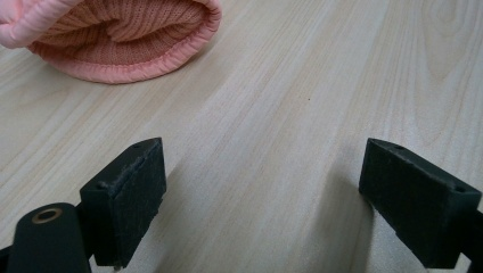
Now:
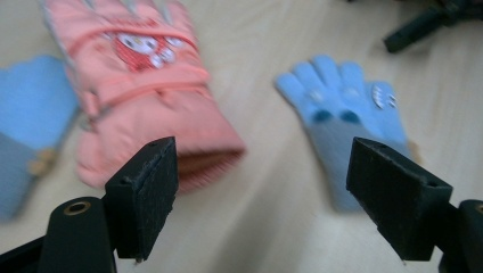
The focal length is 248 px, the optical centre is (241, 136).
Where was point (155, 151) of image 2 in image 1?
on the gripper
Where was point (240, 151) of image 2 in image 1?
[215, 12]
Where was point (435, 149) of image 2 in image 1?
[456, 36]
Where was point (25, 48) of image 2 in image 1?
out of view
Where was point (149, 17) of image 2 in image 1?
out of view
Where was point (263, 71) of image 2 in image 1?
out of view
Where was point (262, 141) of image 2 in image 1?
[245, 32]
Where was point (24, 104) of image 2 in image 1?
out of view
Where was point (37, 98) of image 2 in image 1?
out of view
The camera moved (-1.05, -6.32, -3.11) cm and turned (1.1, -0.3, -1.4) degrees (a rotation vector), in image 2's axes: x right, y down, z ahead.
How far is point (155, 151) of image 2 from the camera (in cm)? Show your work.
Match in image 1: it moves with the camera, so can't triangulate
Depth by eye ≈ 8.1 cm
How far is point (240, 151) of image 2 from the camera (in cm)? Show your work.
Match in image 1: (215, 12)
Lens distortion: small
Corrected for the turn = (215, 12) rotated by (-1.1, 0.3, 1.4) degrees = (219, 17)
Shift in y = 17 - 151 = -134 px
Pixels from centre = 17 - 136 = -119 px
Depth = (focal length × move down - pixels from centre × move ahead) / shift = (248 × (-6.32) - (-119) × (-3.11)) / (-134) = (-1567.36 - 370.09) / (-134) = -1937.45 / (-134) = 14.5 cm
